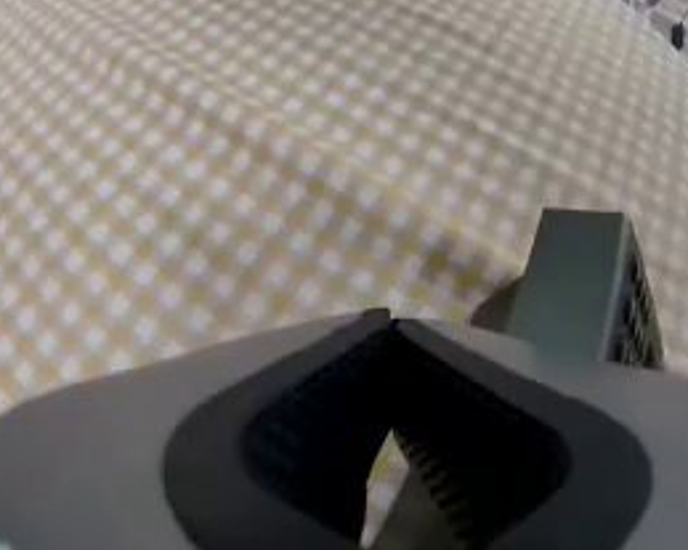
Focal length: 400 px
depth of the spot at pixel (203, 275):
22.4 centimetres
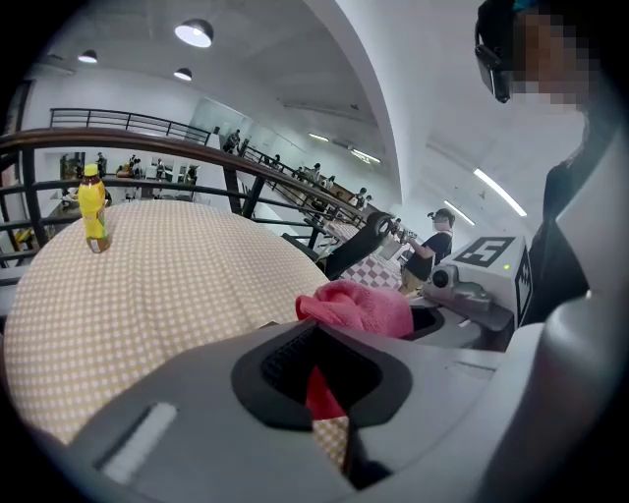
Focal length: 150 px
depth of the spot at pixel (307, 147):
636.4 centimetres
